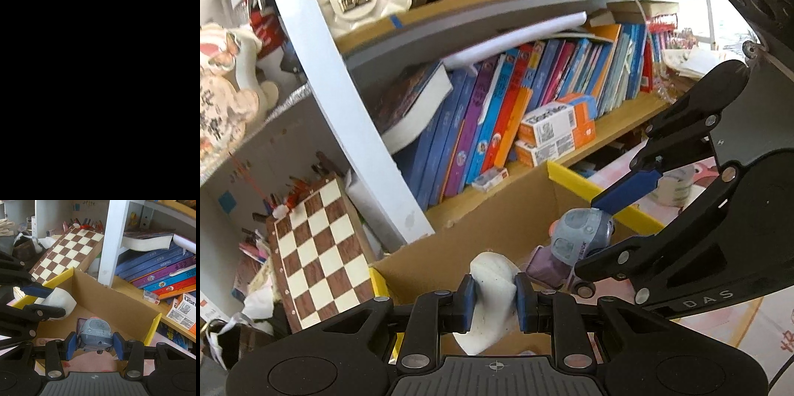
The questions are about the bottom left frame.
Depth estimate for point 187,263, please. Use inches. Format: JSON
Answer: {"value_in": 11.5}
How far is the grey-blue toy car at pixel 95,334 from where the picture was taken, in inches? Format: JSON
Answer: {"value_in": 5.6}
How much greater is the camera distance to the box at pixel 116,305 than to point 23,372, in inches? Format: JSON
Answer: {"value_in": 10.2}
